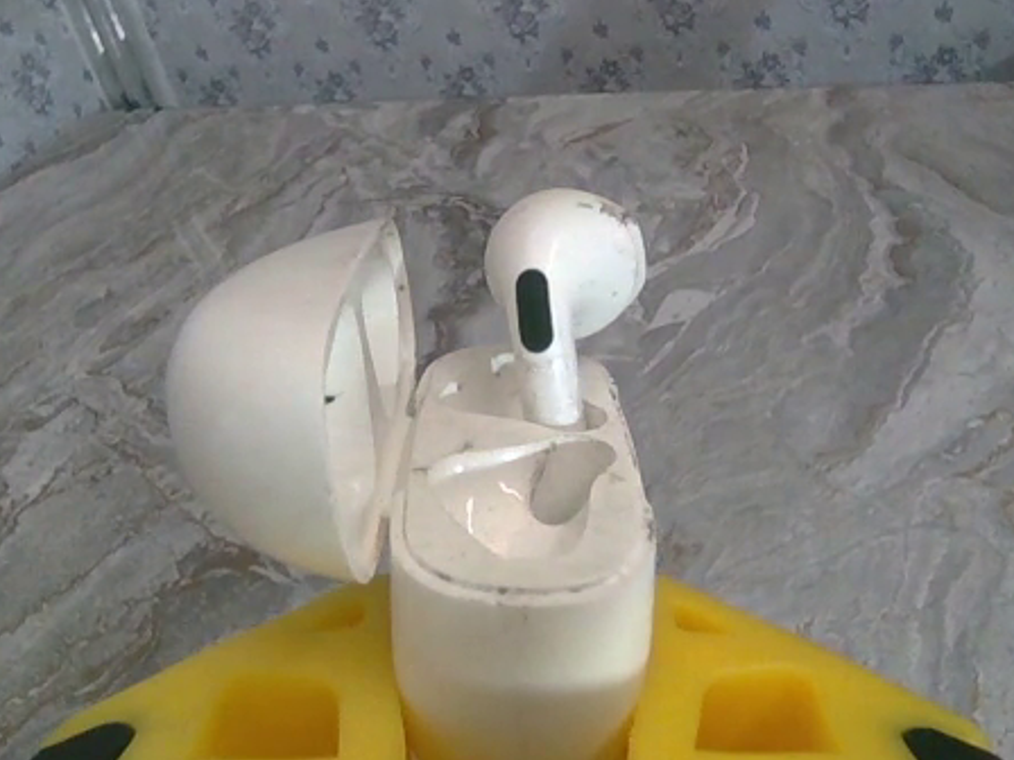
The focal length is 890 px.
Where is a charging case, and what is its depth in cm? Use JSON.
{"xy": [313, 439], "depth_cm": 5.8}
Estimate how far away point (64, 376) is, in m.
0.44
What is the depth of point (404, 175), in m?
0.55
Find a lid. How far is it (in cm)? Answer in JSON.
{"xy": [293, 360], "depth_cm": 6.1}
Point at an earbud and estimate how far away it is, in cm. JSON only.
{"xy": [564, 252], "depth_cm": 8.6}
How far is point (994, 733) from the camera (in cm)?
23.8
